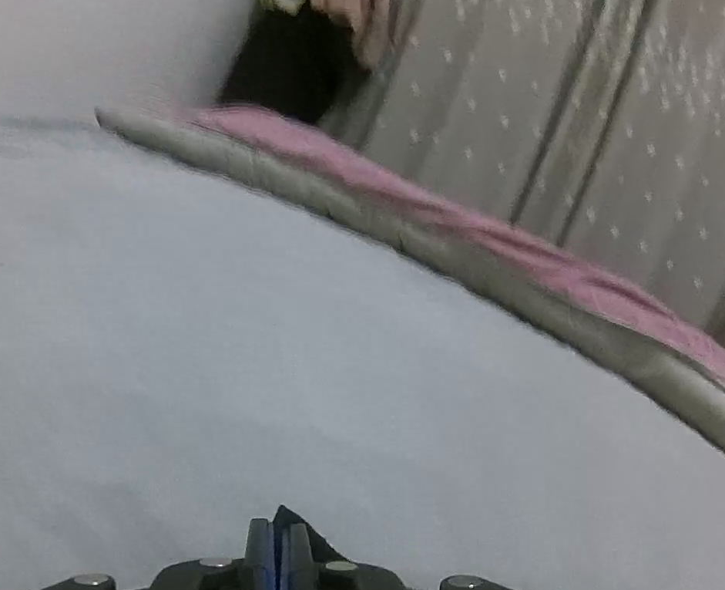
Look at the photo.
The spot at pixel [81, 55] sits one hundred forty-nine centimetres from the camera.
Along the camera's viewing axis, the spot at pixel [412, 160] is two hundred twenty-nine centimetres out.
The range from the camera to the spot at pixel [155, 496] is eighteen centimetres.
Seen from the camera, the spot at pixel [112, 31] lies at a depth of one hundred fifty-seven centimetres.
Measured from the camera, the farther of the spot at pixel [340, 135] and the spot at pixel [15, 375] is the spot at pixel [340, 135].
